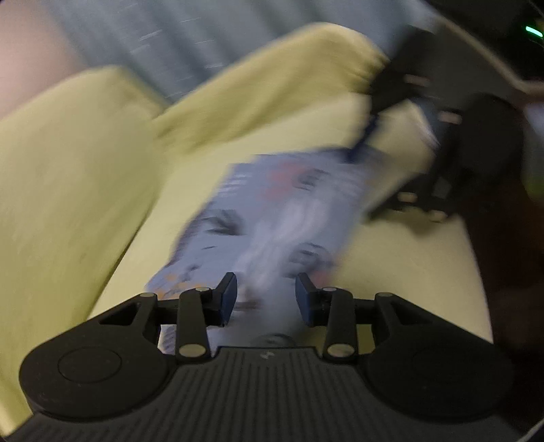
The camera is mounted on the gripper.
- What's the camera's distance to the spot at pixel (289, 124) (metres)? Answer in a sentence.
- Relative to the camera, the spot at pixel (289, 124) sits at a depth of 0.532 m.
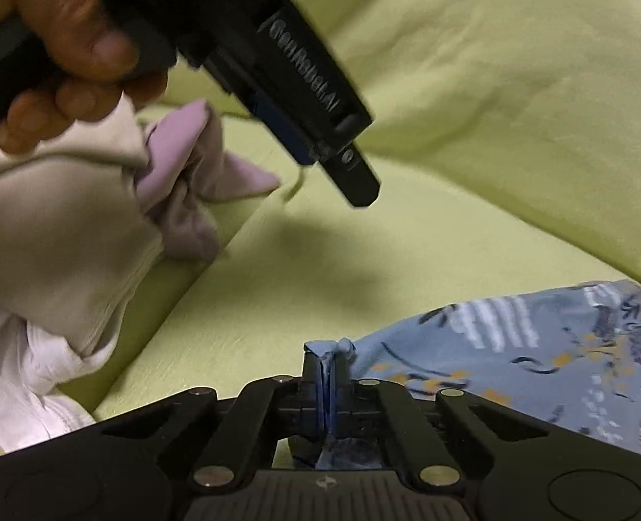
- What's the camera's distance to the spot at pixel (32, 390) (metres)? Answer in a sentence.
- Relative to the camera, the spot at pixel (32, 390) sits at a depth of 0.134 m.
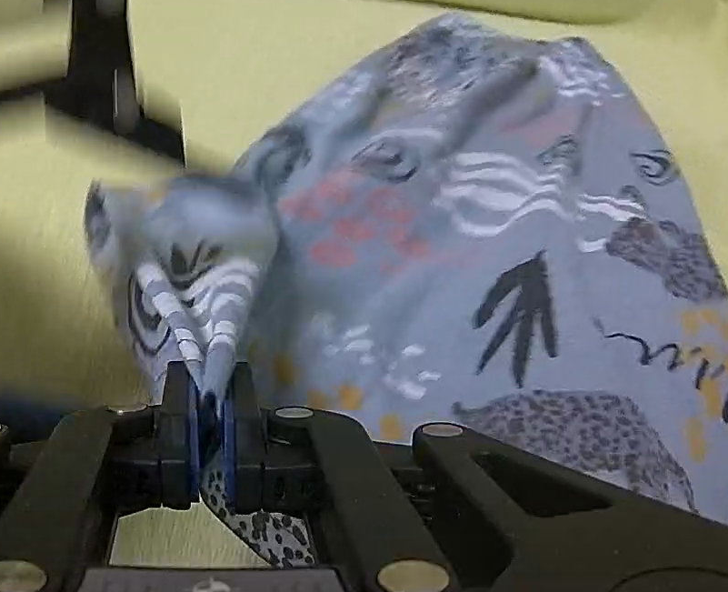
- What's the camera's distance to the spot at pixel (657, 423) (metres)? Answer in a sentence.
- Relative to the camera, the spot at pixel (657, 423) sits at a depth of 0.227 m.
